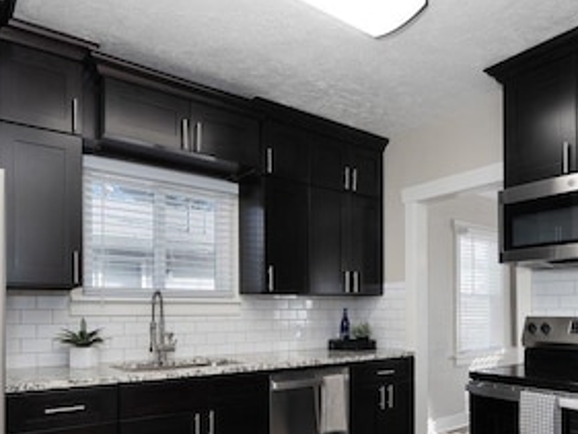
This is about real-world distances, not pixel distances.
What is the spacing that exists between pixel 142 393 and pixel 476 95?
287 cm

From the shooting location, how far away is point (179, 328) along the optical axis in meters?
3.34

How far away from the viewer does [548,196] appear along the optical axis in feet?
8.88

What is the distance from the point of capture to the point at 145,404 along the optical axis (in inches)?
95.9

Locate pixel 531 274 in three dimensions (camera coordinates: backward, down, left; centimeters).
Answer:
(-313, 38, -152)

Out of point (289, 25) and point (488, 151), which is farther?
point (488, 151)

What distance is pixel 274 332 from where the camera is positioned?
3.79m

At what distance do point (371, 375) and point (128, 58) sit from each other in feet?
8.37

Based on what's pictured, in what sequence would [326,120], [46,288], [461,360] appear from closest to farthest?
[46,288] → [326,120] → [461,360]

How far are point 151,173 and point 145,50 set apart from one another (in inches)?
30.2

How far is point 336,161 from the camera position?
400cm

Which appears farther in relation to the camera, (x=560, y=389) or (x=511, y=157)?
(x=511, y=157)

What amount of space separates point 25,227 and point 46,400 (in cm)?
90

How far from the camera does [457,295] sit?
209 inches

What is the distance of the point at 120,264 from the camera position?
3.22 m

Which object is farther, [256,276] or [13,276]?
[256,276]

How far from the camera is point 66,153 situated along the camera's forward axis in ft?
9.00

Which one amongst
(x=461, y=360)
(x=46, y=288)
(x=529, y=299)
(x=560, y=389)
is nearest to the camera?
(x=560, y=389)

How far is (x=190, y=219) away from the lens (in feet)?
11.8

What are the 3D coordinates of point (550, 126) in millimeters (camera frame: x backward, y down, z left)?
(-2840, -458, -1412)

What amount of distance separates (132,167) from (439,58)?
1.97m

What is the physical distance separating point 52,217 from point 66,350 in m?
0.81

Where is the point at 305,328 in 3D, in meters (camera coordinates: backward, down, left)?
(-3.96, 0.92, -0.13)
